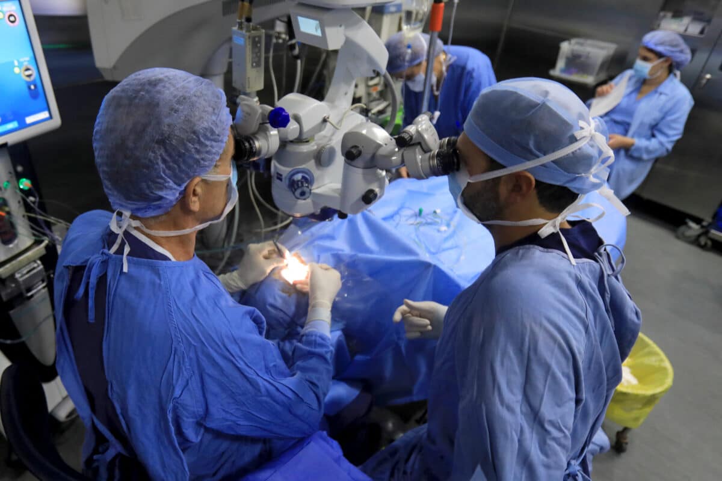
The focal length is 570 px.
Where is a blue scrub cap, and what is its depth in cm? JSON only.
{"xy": [157, 137], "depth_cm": 85.0}
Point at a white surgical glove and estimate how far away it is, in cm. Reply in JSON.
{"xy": [253, 267], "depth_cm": 128.3}
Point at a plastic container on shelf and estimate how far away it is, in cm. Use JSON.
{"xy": [583, 61], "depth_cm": 285.6}
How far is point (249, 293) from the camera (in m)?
1.296
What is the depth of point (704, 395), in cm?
188.5
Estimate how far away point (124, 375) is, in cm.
88.1
